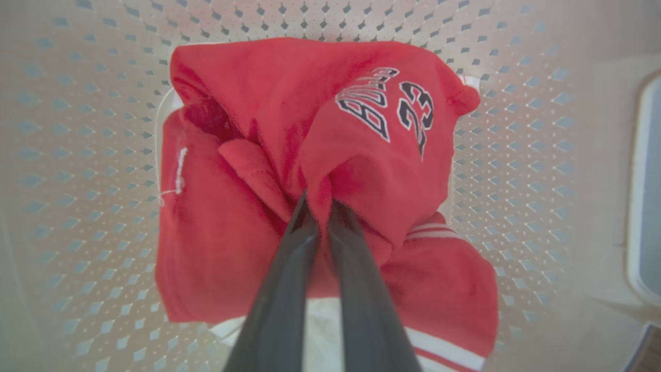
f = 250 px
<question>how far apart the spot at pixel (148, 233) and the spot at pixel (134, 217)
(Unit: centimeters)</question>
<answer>1.9 cm</answer>
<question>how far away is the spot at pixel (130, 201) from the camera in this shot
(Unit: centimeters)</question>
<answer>18.4 cm</answer>
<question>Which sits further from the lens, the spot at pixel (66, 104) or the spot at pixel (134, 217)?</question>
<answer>the spot at pixel (134, 217)</answer>
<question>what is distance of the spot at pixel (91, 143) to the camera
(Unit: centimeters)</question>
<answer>15.3 cm</answer>
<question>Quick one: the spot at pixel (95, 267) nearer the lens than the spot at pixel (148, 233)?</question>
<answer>yes</answer>
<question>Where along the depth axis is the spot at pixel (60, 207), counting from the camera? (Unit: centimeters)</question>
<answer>13.6 cm</answer>
